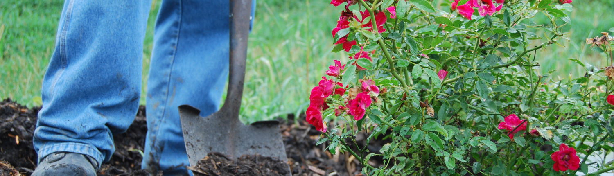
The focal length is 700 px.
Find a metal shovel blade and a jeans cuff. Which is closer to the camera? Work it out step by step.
Metal shovel blade: at (228, 135), depth: about 184.1 cm
Jeans cuff: at (72, 150), depth: about 155.0 cm
Depths: 155.0 < 184.1
Answer: jeans cuff
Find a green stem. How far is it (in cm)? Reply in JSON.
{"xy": [525, 53], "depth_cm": 130.5}
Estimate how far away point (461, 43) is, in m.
1.449
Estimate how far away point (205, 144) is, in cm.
177.5
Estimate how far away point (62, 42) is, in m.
1.534
